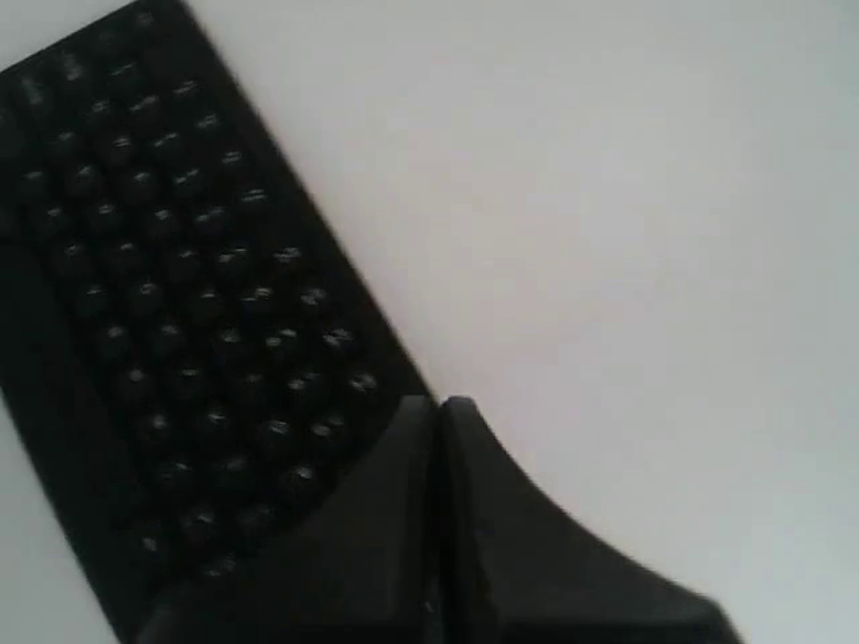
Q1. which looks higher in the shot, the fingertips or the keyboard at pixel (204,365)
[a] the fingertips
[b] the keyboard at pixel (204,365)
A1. b

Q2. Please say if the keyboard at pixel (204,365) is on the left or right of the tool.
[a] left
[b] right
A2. a

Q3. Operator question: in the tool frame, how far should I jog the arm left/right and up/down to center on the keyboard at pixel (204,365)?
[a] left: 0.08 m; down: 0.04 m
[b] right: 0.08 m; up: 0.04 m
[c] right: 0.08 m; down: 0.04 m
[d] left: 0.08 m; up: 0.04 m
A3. a

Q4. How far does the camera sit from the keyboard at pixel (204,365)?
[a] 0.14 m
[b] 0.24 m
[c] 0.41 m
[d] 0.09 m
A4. b

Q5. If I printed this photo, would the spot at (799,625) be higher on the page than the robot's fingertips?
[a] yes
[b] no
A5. b

